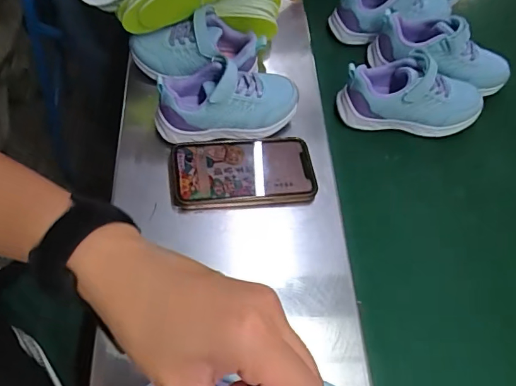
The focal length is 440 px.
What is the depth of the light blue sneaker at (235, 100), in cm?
47.6
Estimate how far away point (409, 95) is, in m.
0.503
